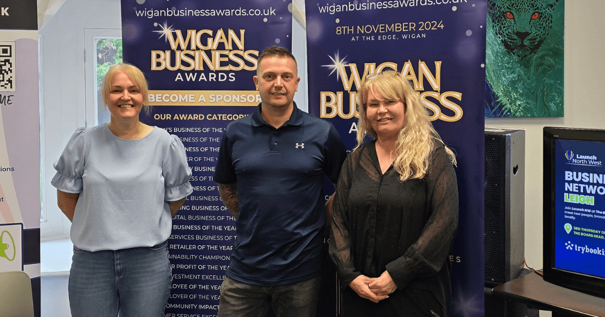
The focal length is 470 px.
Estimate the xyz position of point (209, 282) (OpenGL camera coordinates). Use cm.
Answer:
(-54, -72, -273)

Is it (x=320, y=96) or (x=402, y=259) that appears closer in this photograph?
(x=402, y=259)

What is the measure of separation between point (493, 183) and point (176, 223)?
5.66 ft

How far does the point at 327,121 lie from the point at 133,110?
926mm

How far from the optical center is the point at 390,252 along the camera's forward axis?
5.74 feet

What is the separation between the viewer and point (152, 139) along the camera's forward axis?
2.08 m

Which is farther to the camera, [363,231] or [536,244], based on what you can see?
[536,244]

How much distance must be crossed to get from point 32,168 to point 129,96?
1.06m

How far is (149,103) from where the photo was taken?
2.71 meters

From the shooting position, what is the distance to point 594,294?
1680 millimetres

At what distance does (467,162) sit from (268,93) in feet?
3.06

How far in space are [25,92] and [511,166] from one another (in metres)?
2.57

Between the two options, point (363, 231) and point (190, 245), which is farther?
point (190, 245)

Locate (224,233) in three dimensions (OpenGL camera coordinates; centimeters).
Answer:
(-45, -43, -273)

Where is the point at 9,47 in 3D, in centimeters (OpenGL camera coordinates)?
(-164, 62, -263)

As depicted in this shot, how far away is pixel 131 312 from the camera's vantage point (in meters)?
1.99

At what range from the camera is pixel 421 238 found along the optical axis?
1.69 meters

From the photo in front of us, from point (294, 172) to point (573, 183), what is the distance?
41.2 inches

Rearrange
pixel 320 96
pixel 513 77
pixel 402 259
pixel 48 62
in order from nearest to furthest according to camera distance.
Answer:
pixel 402 259, pixel 320 96, pixel 513 77, pixel 48 62

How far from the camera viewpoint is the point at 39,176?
271cm

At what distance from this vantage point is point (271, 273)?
6.42 ft

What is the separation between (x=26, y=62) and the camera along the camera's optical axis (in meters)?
2.65

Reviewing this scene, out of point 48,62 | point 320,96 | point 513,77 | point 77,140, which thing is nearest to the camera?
point 77,140
